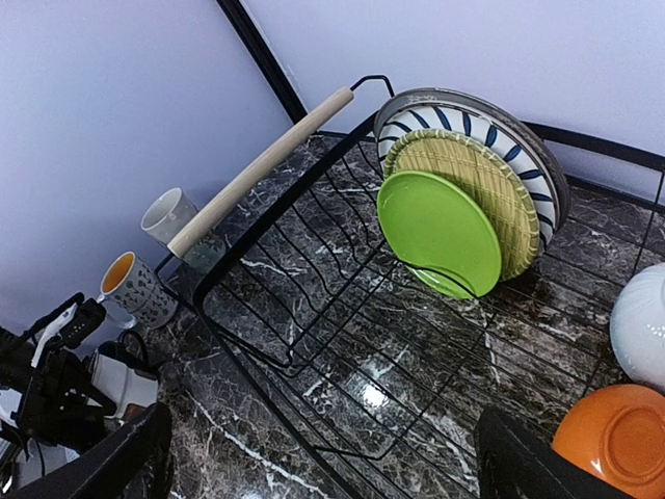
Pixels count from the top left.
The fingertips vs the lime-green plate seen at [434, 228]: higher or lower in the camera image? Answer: Lower
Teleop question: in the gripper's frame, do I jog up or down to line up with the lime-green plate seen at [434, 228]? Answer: Down
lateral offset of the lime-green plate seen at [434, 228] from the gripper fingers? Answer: Right 110 mm
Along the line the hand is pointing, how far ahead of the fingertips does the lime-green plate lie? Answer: 257 mm
